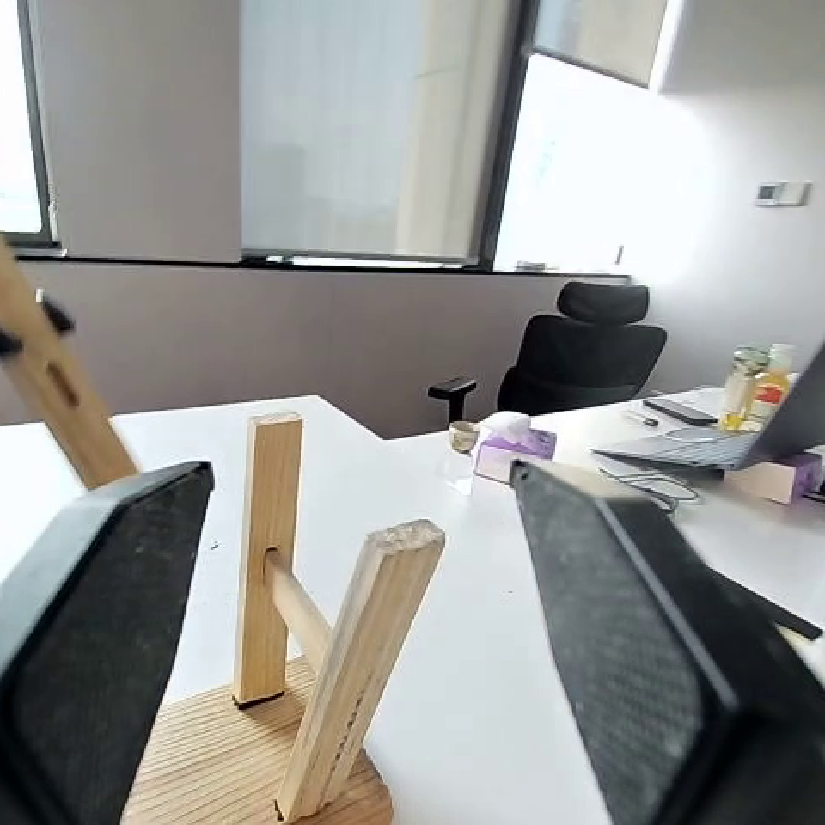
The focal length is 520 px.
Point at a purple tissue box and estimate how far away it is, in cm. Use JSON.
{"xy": [495, 454], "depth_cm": 79.9}
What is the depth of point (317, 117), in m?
1.544
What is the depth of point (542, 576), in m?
0.091
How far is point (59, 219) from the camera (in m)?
1.223
